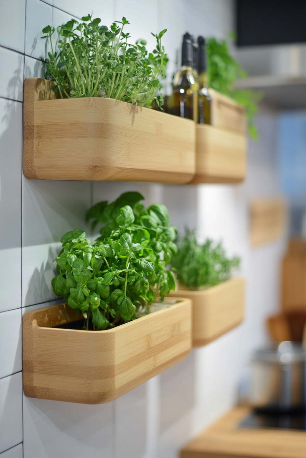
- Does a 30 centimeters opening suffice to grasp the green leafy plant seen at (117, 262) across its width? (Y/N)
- Y
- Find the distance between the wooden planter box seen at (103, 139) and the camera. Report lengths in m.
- 1.181 meters
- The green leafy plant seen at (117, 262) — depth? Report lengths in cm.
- 124.1 centimeters
